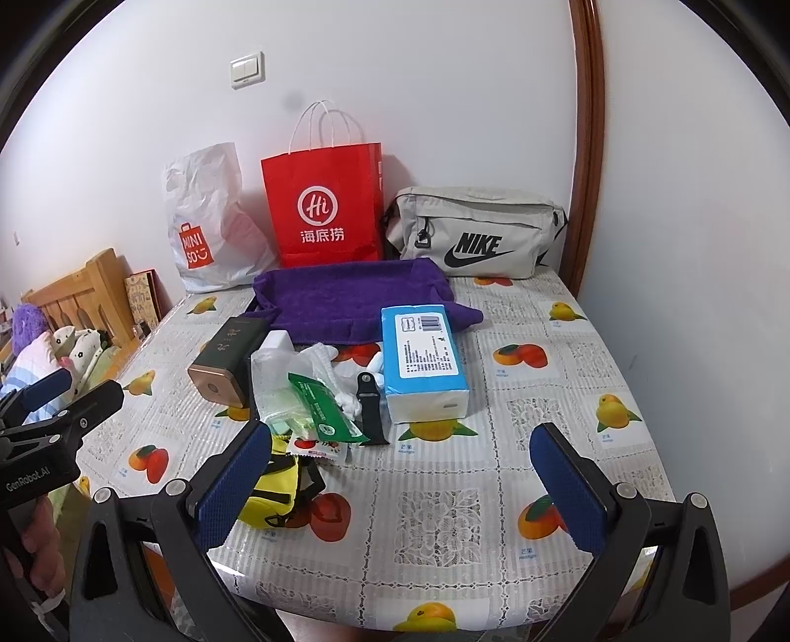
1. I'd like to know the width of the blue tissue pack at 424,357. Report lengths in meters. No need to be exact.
0.09 meters
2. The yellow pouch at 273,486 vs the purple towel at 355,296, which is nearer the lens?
The yellow pouch
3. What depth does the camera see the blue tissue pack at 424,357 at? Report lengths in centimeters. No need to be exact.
35 centimeters
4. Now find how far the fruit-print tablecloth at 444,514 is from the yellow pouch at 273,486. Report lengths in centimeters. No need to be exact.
17 centimeters
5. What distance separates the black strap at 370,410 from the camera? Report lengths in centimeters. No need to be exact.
34 centimeters
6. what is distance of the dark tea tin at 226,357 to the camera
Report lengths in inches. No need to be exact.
14 inches
